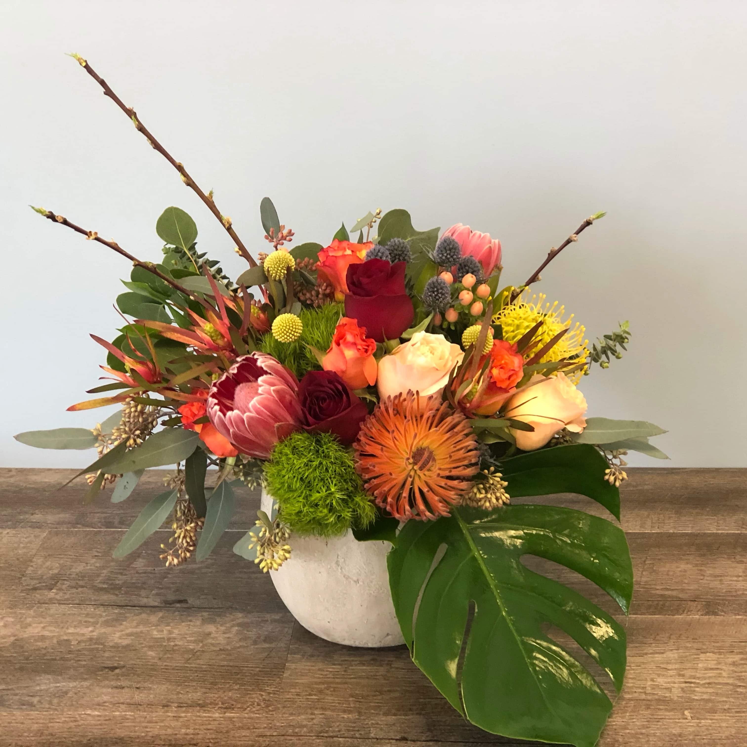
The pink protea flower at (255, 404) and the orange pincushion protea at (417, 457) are 13.1 cm apart.
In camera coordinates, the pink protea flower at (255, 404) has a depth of 72.0 cm.
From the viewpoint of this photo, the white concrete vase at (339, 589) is 83.9 cm away.
